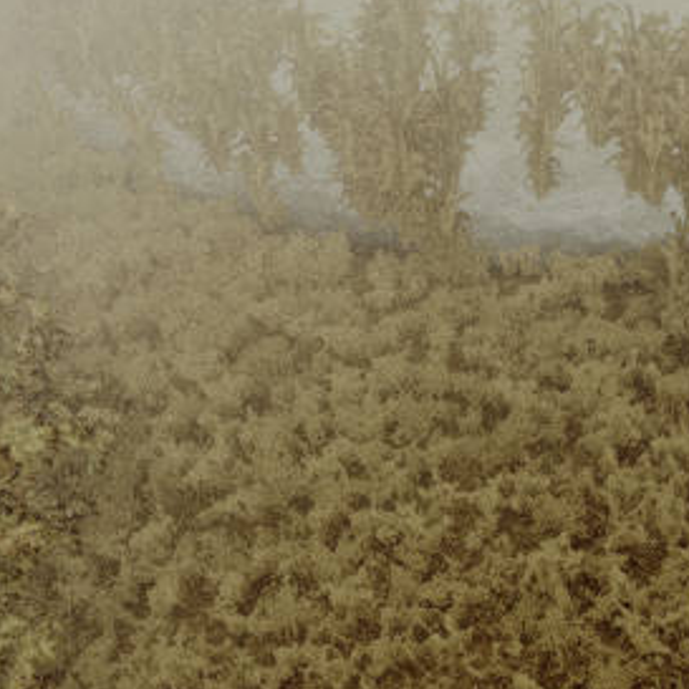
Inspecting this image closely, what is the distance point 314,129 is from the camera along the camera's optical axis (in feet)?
43.0

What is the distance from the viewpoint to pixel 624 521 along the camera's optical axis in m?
7.70

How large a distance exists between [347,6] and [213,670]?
14.9 metres

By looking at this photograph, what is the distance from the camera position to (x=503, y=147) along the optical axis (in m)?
12.9

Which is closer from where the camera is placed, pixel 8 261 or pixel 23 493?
pixel 23 493

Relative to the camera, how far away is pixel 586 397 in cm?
853

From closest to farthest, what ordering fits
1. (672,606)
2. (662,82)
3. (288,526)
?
(672,606), (288,526), (662,82)

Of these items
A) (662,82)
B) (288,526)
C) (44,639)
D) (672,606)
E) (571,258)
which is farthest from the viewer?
(662,82)

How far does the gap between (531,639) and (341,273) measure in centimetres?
535

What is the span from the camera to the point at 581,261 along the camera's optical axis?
996cm

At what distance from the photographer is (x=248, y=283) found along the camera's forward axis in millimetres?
11144

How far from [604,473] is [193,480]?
4429mm

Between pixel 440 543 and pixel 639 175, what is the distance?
5726mm

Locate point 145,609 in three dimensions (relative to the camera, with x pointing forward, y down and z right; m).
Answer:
(8.19, 2.79, -2.08)

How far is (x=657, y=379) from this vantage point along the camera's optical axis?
8.62m

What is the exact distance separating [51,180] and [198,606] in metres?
8.82

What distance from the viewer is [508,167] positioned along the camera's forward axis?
12.4 metres

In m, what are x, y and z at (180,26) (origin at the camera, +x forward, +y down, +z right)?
(16.78, -6.27, -3.29)

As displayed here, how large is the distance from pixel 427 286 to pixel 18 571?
6.05 metres

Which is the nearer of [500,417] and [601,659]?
[601,659]

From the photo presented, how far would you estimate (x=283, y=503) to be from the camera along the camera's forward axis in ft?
27.5

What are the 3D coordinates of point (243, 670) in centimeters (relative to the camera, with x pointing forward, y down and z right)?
(750, 315, -97)

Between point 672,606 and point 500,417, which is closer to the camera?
point 672,606
